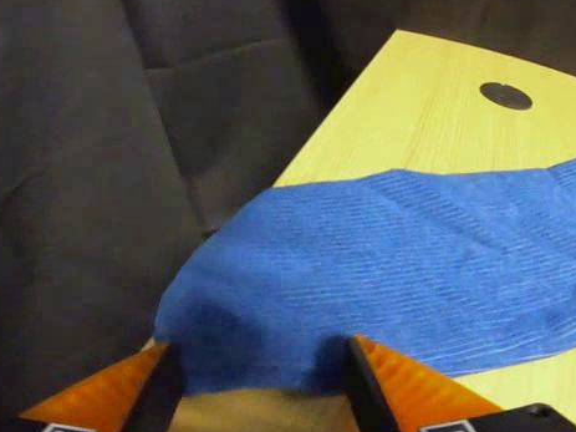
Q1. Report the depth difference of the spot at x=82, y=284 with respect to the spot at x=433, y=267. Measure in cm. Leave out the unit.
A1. 30.7

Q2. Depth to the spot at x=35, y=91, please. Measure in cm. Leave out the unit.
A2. 35.7

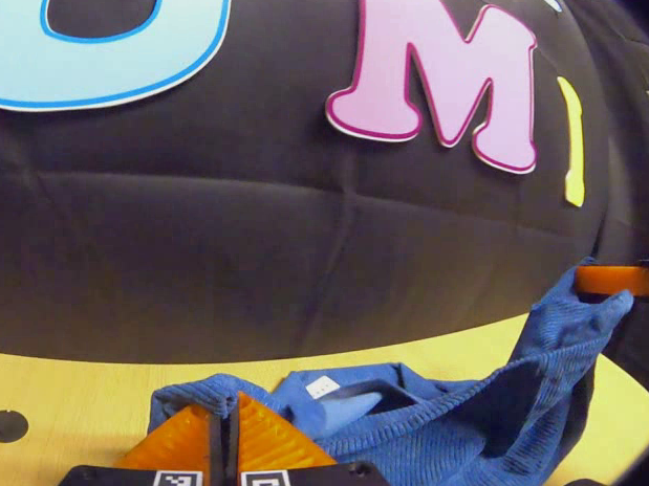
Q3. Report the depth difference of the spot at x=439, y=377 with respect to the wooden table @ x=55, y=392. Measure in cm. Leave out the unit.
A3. 19.6

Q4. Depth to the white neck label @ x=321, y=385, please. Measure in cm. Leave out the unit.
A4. 37.7

